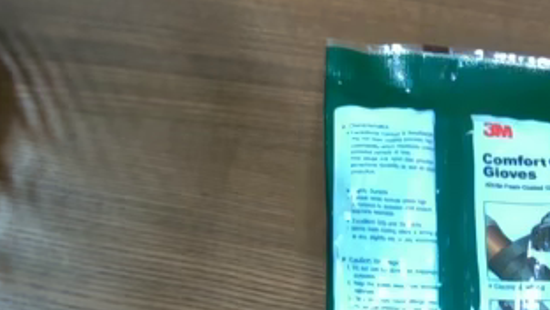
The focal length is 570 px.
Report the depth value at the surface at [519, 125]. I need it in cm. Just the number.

29.1

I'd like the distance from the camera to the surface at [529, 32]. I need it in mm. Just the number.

334

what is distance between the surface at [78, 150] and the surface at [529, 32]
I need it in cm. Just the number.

26.2

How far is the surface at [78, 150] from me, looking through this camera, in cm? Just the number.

28.7

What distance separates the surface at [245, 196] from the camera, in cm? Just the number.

28.5

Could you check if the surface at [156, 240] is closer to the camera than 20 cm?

Nope

